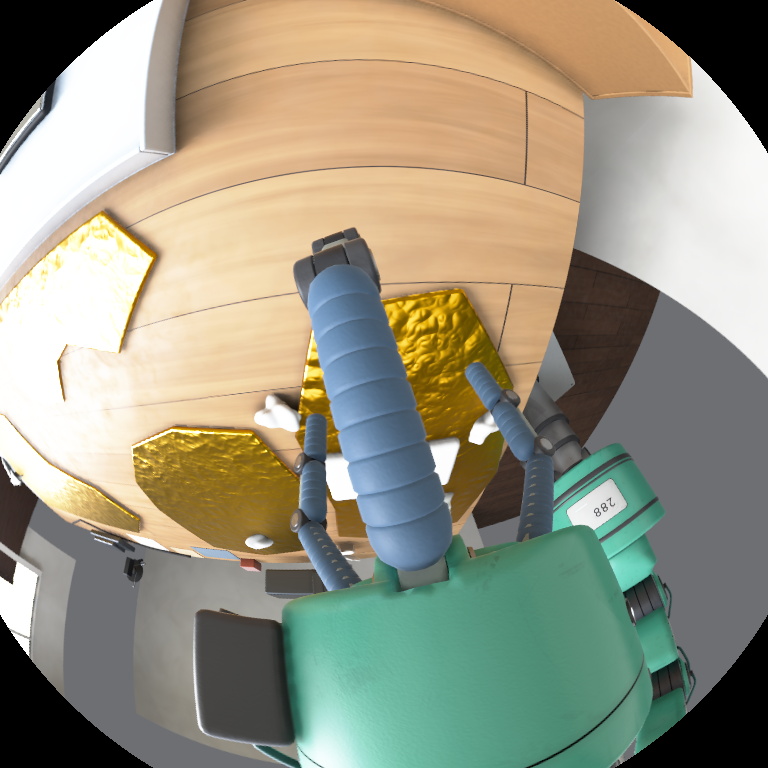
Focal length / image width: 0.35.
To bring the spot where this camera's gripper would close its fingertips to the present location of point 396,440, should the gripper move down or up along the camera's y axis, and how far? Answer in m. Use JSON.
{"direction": "down", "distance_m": 0.027}

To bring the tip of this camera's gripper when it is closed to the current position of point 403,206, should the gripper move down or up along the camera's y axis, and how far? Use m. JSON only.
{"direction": "up", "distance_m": 0.148}

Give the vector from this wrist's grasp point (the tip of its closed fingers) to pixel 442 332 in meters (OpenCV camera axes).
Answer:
(0.068, -0.040, 0.122)

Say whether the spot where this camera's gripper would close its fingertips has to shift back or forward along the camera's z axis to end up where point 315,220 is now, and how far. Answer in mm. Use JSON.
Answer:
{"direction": "forward", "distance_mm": 36}

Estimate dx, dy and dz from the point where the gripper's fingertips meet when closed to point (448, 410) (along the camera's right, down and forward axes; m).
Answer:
(0.095, 0.056, 0.205)

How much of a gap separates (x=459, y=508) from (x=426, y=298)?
1.840ft

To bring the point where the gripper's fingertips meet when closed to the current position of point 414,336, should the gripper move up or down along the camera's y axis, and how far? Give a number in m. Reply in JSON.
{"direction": "up", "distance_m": 0.035}

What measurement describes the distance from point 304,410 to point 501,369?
27.0 cm

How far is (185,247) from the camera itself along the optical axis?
19.5 centimetres

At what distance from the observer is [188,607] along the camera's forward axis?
141.6cm

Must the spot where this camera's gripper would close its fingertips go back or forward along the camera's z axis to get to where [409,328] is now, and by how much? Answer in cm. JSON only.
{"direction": "forward", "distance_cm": 11.3}

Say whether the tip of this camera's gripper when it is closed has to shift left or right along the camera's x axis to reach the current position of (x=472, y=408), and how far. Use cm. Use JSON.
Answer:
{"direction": "right", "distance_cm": 13.4}

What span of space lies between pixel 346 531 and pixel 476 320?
58.3 cm

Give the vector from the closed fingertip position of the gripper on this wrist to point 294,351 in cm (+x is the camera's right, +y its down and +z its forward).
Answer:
(-10.0, -1.9, 11.9)

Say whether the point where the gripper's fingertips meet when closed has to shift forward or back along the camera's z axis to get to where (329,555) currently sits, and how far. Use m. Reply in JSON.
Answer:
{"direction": "back", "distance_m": 0.067}

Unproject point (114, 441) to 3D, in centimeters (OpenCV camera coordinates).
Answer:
(-52.4, 11.2, 32.9)

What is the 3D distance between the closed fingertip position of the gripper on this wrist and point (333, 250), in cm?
12.1

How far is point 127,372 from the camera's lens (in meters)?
0.259

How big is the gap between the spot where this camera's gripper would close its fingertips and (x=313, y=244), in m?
0.096

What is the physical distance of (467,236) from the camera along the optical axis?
240mm
